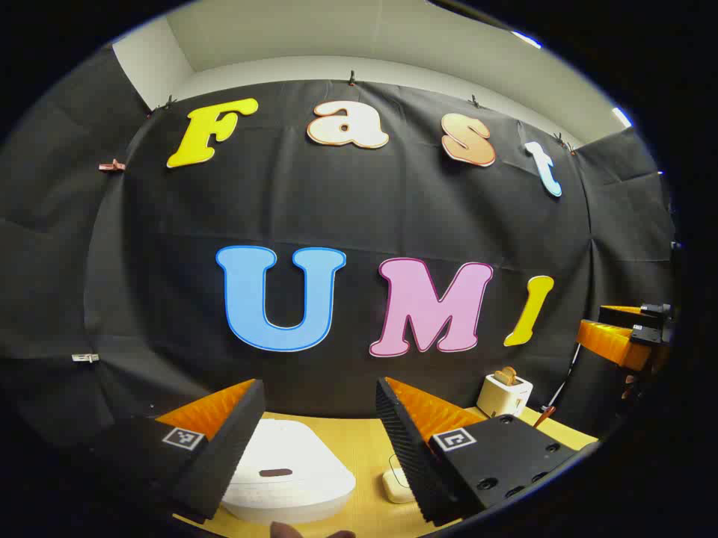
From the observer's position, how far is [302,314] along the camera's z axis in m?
0.585

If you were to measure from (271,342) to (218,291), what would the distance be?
0.690 ft

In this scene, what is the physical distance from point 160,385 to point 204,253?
555mm

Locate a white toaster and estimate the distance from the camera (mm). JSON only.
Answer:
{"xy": [504, 394], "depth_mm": 569}

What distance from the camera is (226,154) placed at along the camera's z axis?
55.5cm

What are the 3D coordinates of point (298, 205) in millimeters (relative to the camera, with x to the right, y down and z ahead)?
(-150, -188, 580)

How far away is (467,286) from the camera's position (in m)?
0.630

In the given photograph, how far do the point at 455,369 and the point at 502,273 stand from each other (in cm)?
36.6

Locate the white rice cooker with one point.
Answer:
(292, 474)

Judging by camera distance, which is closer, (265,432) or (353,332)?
(265,432)

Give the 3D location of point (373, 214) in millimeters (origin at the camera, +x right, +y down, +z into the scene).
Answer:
(40, -160, 602)

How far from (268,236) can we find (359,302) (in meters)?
0.298

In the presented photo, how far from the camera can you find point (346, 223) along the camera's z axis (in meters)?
0.594

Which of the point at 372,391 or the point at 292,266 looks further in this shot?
the point at 372,391

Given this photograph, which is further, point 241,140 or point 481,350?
point 481,350

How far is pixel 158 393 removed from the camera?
19.06 inches

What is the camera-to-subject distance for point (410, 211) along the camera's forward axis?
2.010 ft

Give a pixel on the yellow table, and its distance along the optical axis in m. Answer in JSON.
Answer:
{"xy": [360, 448], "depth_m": 0.515}

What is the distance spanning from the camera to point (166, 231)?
20.23 inches

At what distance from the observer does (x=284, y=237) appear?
0.572 metres
